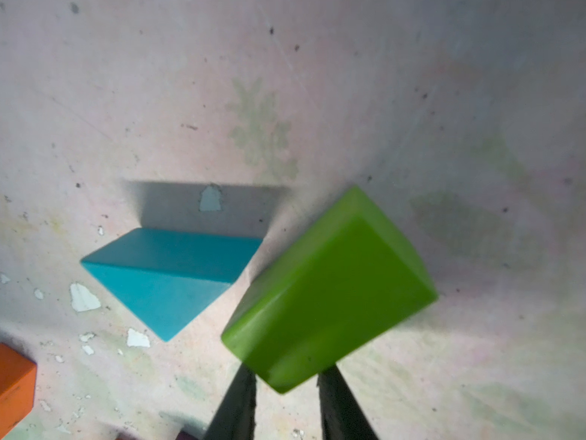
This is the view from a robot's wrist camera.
[INFO] fingertips → the tilted green brick at (x=331, y=290): 4.5 centimetres
[INFO] fingertips → the triangle at (x=168, y=278): 5.1 centimetres
